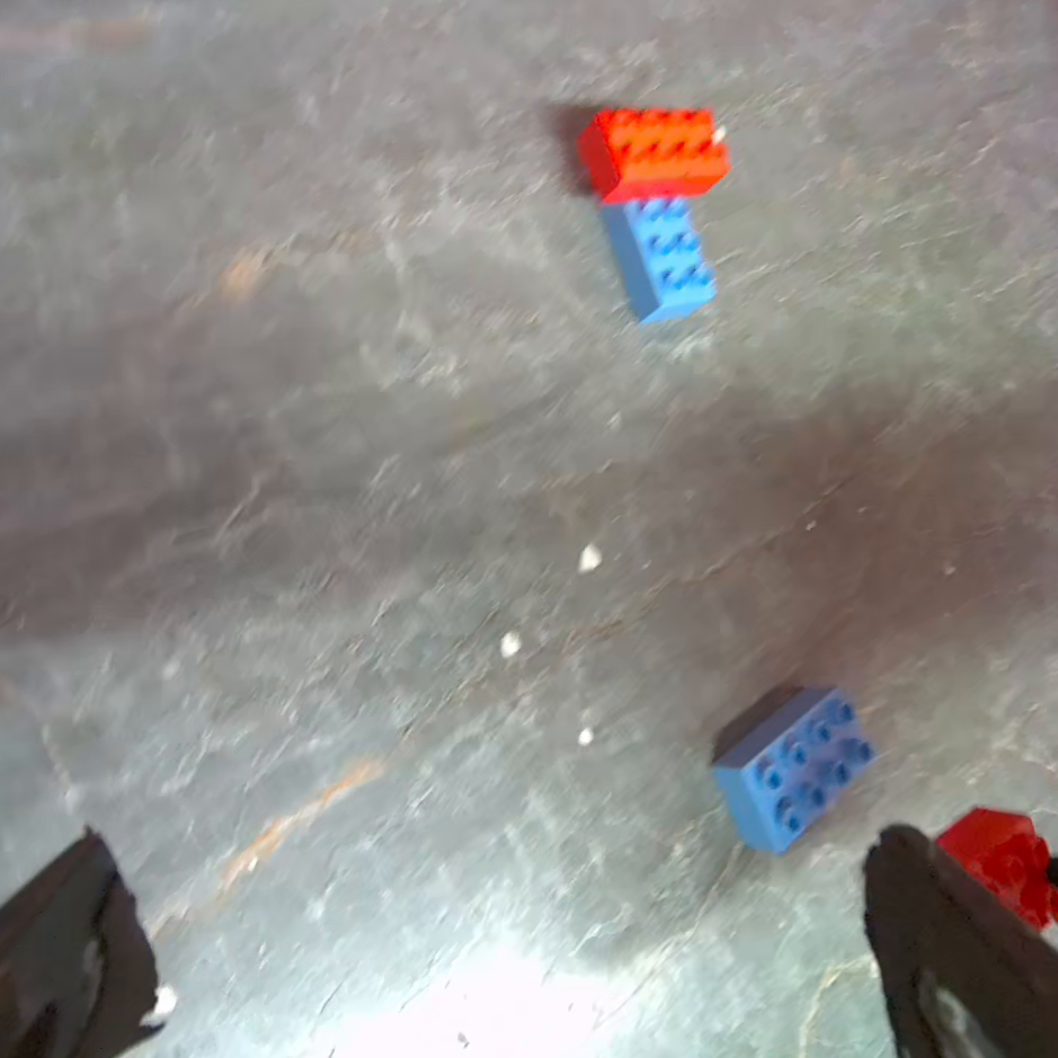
the blue lego brick located at (792, 766) actual length: 6.4 cm
the red lego brick located at (650, 151) depth estimate: 33.2 cm
depth at the blue lego brick located at (792, 766): 29.5 cm
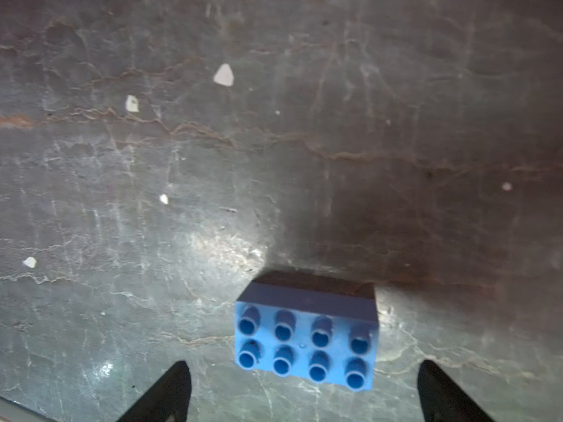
the blue brick actual length: 6.2 cm
the blue brick depth estimate: 11.8 cm
